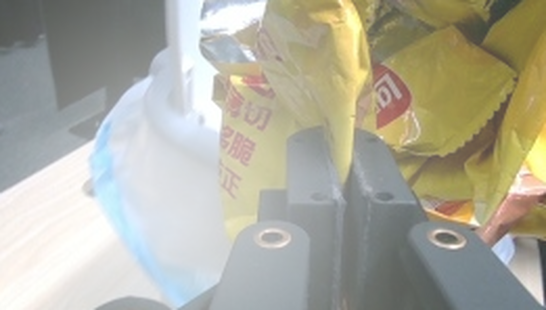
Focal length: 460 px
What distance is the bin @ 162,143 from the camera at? 227 millimeters.
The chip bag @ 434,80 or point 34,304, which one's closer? The chip bag @ 434,80.
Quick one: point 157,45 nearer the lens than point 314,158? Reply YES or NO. NO.
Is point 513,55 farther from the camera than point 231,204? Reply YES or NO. NO.
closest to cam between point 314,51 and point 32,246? Point 314,51.
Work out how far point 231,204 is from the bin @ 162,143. 97 millimeters.
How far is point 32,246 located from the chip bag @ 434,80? 472 millimeters.
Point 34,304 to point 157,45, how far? 1608 millimeters.
